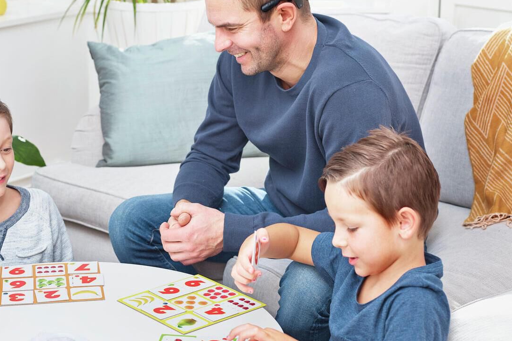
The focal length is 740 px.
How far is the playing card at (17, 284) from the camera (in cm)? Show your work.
Edges: (1, 285), (33, 283)
True size ≈ 6.2 cm
Size in the image = sqrt((33 - 1)^2 + (285 - 283)^2) = 32 px
Depth = focal length * true size / size in the image = 740 * 6.2 / 32 = 143.4 cm
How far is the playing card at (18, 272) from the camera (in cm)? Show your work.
Edges: (0, 273), (32, 270)
True size ≈ 6.3 cm
Size in the image = sqrt((32 - 0)^2 + (273 - 270)^2) = 32 px
Depth = focal length * true size / size in the image = 740 * 6.3 / 32 = 145.7 cm
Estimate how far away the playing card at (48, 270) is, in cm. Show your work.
Edges: (34, 270), (65, 269)
True size ≈ 6.3 cm
Size in the image = sqrt((65 - 34)^2 + (270 - 269)^2) = 31 px
Depth = focal length * true size / size in the image = 740 * 6.3 / 31 = 150.4 cm
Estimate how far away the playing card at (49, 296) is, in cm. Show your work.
Edges: (35, 296), (68, 294)
True size ≈ 6.2 cm
Size in the image = sqrt((68 - 35)^2 + (296 - 294)^2) = 33 px
Depth = focal length * true size / size in the image = 740 * 6.2 / 33 = 139.0 cm
